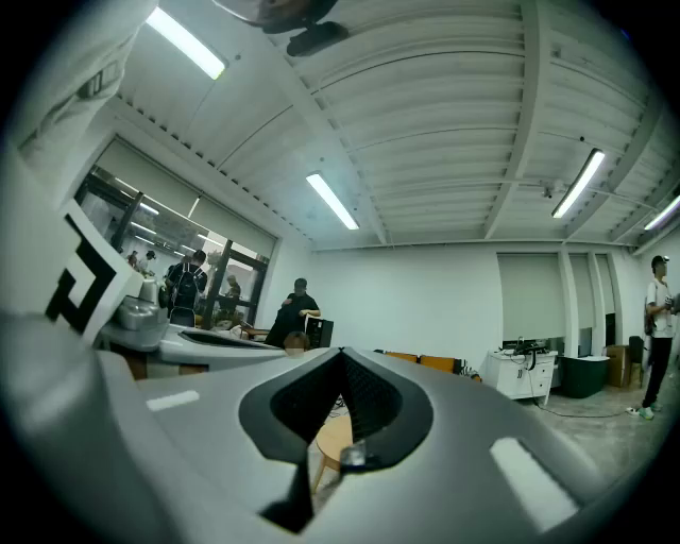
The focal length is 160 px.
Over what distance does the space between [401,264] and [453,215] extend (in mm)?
1252

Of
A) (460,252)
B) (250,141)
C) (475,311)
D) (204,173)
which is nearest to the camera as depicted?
(250,141)

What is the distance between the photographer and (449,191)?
1.742 meters

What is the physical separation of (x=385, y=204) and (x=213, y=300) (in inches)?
124.04

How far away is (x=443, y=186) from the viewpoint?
1.691 m

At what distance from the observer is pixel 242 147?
1.495 metres

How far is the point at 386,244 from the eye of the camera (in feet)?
9.995

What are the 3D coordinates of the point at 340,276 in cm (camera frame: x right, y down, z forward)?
(-5.4, 14.9, 344.8)

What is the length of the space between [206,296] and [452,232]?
431.6 centimetres

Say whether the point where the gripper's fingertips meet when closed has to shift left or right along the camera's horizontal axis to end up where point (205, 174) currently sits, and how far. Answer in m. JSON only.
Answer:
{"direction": "left", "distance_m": 2.006}

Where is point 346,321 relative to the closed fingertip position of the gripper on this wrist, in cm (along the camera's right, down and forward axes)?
(8.3, 96.1, 296.7)

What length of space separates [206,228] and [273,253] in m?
1.361

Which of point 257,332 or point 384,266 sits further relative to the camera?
point 384,266

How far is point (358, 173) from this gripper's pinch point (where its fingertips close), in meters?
2.118

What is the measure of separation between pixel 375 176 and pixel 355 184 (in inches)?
11.18

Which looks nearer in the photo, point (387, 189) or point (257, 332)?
point (387, 189)

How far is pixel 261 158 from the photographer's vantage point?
5.531 feet

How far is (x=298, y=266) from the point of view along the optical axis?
11.602ft

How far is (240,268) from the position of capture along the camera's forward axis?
2.652 metres

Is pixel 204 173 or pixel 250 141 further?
pixel 204 173

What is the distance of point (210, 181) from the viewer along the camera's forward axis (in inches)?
71.24

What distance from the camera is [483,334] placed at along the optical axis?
1.944 meters

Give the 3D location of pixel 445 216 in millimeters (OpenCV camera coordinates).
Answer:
(1616, -846, 2213)

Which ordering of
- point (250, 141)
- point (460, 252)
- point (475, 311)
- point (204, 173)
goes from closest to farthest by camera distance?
point (250, 141) < point (204, 173) < point (475, 311) < point (460, 252)

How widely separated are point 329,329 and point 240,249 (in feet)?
7.460

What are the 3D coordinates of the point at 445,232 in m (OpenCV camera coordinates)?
(1.844, -0.679, 2.566)

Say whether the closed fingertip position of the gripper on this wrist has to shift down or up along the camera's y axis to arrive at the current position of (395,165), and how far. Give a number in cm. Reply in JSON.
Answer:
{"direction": "up", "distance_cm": 123.7}
